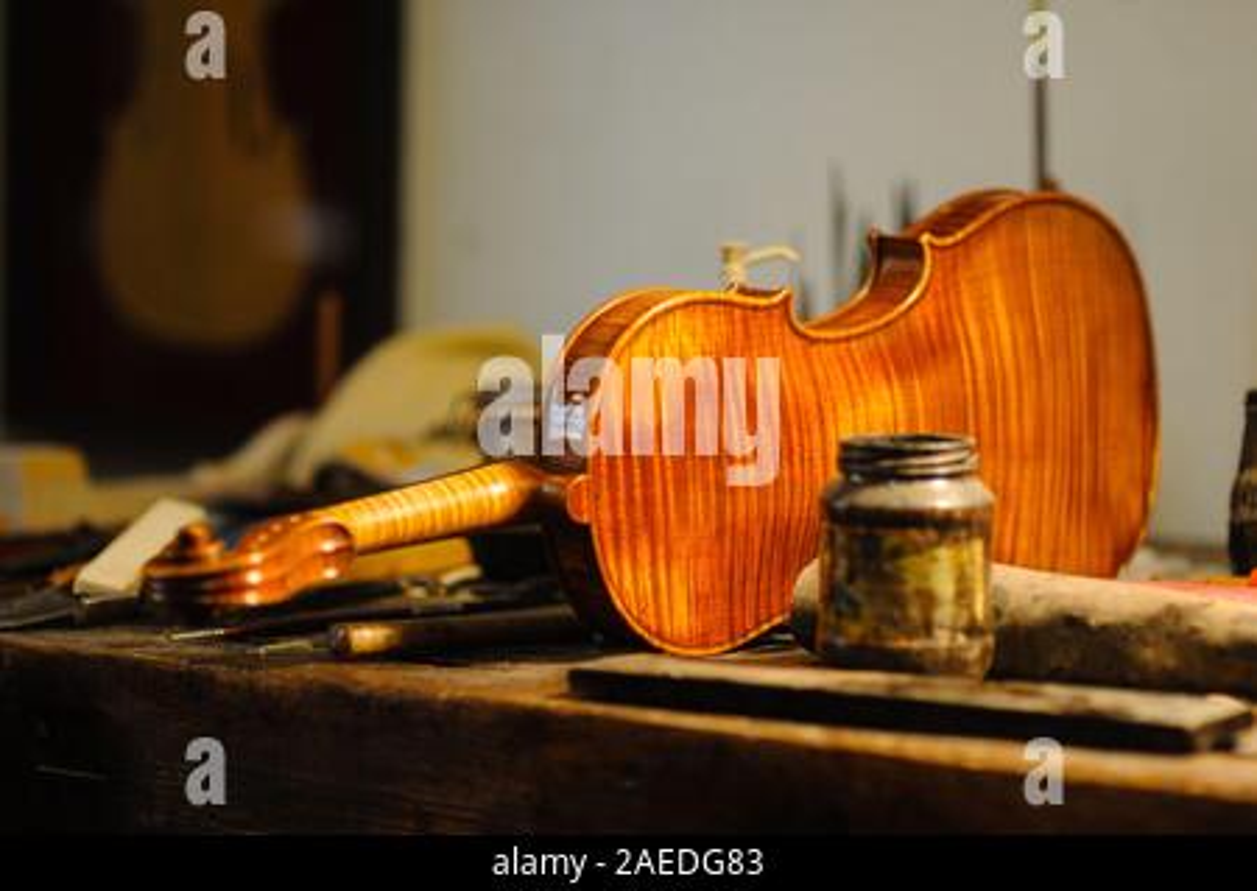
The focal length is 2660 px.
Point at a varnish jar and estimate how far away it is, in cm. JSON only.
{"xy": [906, 557], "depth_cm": 113.4}
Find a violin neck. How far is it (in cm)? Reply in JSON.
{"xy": [439, 506], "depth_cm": 119.6}
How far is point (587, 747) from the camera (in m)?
1.121
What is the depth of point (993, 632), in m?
1.160
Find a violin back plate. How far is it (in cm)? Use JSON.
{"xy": [875, 367], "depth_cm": 132.5}
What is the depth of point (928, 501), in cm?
113.1
